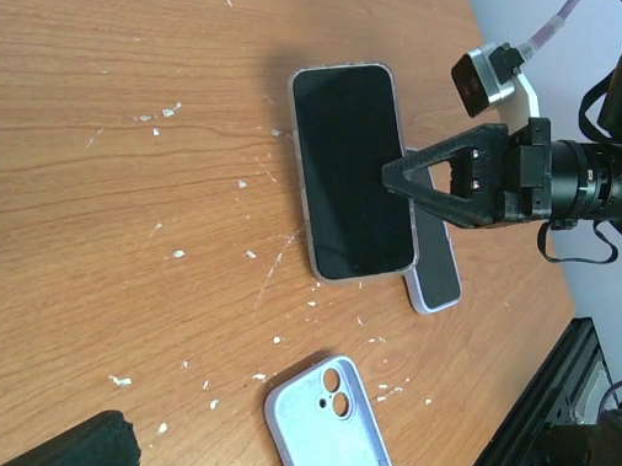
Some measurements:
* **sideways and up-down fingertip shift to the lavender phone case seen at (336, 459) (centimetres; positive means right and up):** [-1.5, -17.2]
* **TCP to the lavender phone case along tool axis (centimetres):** 15.6
